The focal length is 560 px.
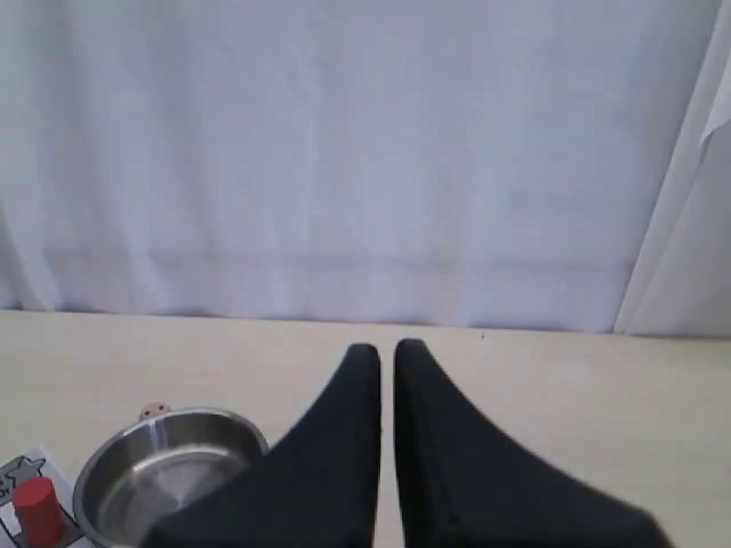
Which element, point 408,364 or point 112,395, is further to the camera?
point 112,395

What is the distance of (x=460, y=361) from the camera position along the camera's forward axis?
0.790 metres

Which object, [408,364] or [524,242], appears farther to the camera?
[524,242]

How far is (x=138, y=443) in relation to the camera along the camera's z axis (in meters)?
0.605

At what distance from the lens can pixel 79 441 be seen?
63.9 cm

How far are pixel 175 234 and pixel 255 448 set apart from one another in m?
0.367

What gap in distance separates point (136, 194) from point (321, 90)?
303mm

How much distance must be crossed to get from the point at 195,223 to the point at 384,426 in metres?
0.390

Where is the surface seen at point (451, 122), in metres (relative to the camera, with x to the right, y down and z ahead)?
(0.113, -0.166, 0.727)

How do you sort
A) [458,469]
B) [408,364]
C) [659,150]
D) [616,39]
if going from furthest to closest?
[659,150] > [616,39] > [408,364] > [458,469]

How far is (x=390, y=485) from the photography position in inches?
23.11

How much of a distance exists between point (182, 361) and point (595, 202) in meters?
0.605

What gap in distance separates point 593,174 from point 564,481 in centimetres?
75.2

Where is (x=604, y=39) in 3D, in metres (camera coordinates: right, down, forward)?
(0.285, -0.252, 0.674)

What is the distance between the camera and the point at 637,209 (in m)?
0.771

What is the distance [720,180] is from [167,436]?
29.70 inches

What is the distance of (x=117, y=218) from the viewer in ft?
2.664

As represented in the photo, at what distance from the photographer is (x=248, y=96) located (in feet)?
2.373

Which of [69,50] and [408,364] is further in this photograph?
[69,50]

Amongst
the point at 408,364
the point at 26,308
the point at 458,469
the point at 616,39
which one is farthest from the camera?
the point at 26,308

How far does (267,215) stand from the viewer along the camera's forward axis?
79.9 cm

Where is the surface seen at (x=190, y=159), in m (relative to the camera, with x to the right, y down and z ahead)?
(-0.236, -0.125, 0.765)

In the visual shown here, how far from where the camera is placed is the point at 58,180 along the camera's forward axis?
789 mm
